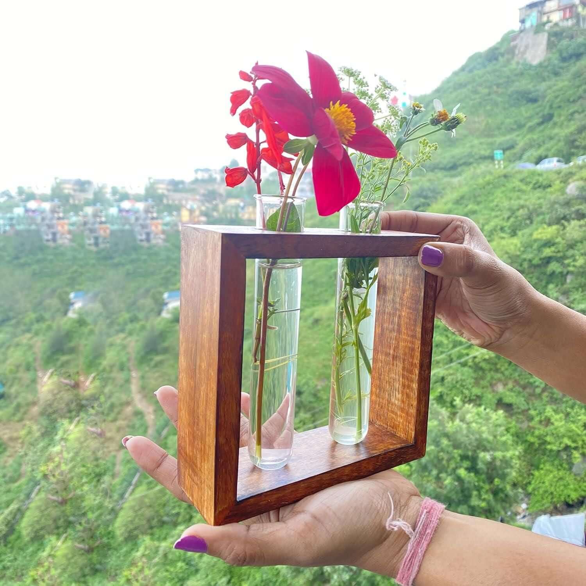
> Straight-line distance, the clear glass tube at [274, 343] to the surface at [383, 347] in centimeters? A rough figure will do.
11cm
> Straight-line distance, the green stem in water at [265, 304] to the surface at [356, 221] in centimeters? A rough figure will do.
8cm
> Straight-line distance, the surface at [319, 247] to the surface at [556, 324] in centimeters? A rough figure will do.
19cm
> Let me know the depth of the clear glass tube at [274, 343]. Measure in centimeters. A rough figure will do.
35cm
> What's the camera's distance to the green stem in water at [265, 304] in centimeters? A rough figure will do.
34cm
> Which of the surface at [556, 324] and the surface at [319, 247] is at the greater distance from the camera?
the surface at [556, 324]
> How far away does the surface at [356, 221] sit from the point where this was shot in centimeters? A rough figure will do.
37cm
